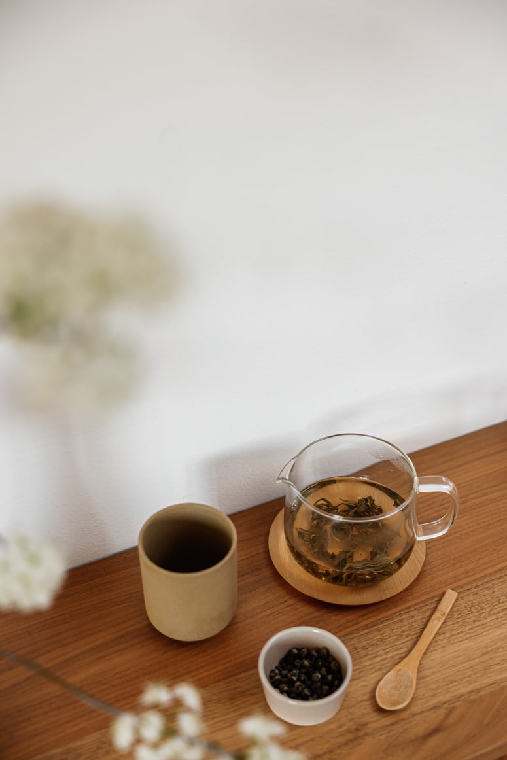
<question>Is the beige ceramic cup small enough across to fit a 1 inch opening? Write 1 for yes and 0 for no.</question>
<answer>0</answer>
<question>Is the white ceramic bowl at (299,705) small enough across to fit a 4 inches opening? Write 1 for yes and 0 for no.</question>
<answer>1</answer>
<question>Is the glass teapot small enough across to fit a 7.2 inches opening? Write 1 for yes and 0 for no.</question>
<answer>1</answer>
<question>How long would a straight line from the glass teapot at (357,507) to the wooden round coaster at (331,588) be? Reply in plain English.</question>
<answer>Straight line: 2.8 inches.</answer>
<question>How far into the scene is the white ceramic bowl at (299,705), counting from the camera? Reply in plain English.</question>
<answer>The depth is 28.4 inches.</answer>
